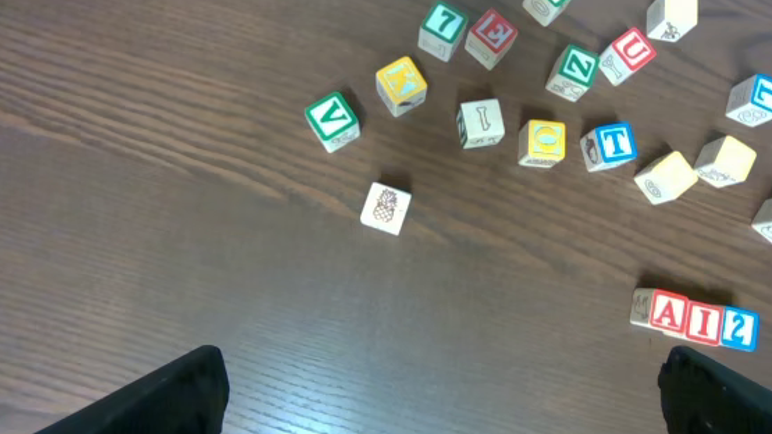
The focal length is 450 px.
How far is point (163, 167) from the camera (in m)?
0.349
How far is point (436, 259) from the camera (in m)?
0.362
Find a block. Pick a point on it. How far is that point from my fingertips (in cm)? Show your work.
Where the fingertips would meet: at (435, 373), depth ≈ 9.5 cm
Block: at (757, 102), depth ≈ 38.0 cm
Forward = object depth - fingertip depth = 38.0 - 9.5 = 28.5 cm
Right of the fingertips ≈ 27.1 cm
Down from the fingertips ≈ -12.8 cm
Straight-line distance = sqrt(forward^2 + right^2 + down^2) = sqrt(28.5^2 + 27.1^2 + (-12.8)^2) = 41.4 cm
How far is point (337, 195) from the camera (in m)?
0.361
